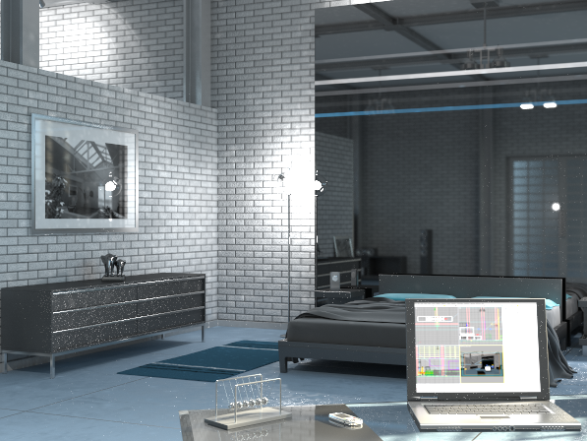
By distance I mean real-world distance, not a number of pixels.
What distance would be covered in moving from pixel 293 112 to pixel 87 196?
271 cm

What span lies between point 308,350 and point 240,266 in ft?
10.7

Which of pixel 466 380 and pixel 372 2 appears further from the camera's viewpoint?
pixel 372 2

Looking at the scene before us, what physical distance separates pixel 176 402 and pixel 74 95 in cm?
328

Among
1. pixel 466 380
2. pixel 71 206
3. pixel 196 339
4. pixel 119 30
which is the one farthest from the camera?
pixel 119 30

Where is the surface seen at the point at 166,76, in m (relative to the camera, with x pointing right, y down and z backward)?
(-1.50, -1.71, -10.41)

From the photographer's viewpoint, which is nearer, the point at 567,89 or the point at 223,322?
the point at 567,89

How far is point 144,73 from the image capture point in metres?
10.5

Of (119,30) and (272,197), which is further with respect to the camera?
(119,30)

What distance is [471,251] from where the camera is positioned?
8.66m

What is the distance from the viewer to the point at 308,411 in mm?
2272

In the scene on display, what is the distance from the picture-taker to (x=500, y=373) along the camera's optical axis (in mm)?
2308

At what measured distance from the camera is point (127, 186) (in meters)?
8.54

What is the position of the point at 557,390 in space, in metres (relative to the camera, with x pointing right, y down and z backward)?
(1.89, 1.22, -6.20)

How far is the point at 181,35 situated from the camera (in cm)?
1032

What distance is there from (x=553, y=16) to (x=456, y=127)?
1398mm

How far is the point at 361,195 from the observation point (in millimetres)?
9171

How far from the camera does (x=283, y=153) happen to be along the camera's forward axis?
31.9 ft

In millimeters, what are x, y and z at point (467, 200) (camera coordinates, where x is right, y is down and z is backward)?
(1742, -202, -8676)

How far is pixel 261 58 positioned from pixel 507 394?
26.1 feet

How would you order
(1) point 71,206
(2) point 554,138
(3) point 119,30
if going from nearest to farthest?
(1) point 71,206 < (2) point 554,138 < (3) point 119,30

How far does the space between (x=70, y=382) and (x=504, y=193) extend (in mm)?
4461

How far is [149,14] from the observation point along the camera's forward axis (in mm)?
10508
